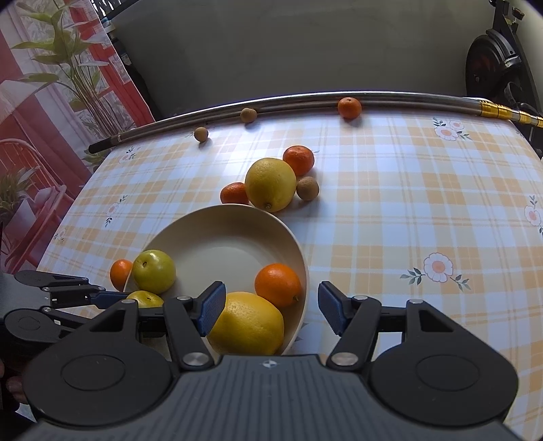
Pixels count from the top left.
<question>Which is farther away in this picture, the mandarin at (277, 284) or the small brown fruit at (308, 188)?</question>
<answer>The small brown fruit</answer>
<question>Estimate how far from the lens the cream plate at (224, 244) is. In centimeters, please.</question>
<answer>26.8 cm</answer>
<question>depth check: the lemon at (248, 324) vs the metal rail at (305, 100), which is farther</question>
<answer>The metal rail</answer>
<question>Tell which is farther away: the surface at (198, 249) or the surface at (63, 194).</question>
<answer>The surface at (63, 194)</answer>
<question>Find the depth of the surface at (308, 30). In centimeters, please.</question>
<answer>99.9 cm</answer>
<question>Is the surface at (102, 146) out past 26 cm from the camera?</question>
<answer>Yes</answer>
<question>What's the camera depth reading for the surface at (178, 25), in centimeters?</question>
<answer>104.8 cm</answer>
